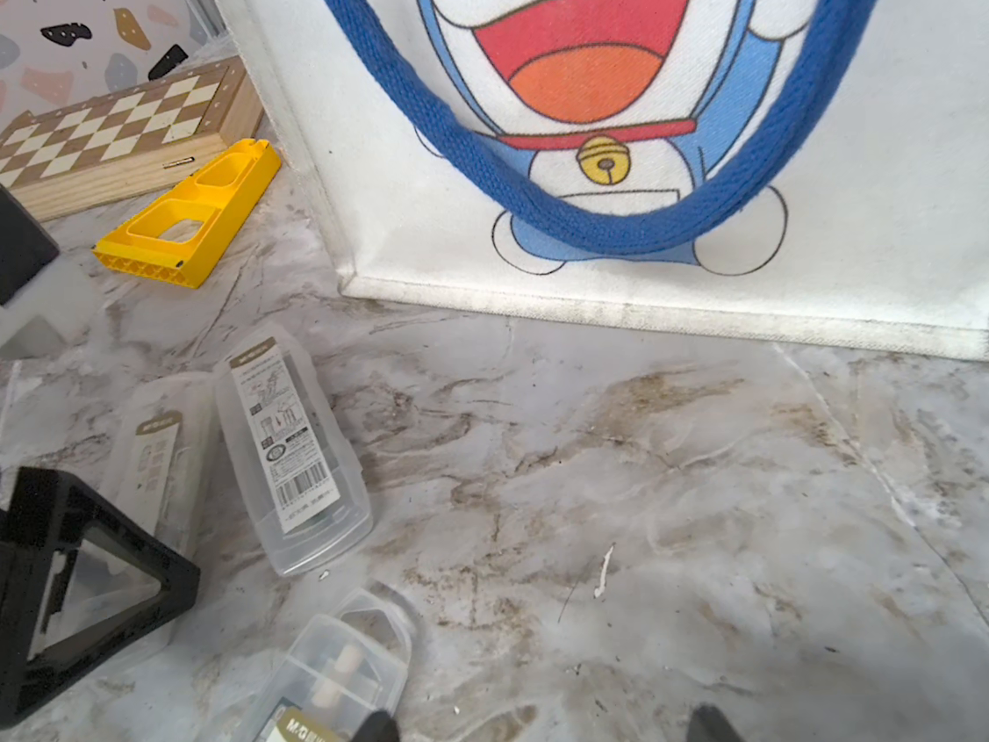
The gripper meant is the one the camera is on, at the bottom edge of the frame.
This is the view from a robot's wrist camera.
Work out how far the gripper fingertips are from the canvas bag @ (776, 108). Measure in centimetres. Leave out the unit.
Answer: 15.0
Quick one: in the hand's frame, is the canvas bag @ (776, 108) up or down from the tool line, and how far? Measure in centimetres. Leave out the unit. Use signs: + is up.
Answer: 8.3
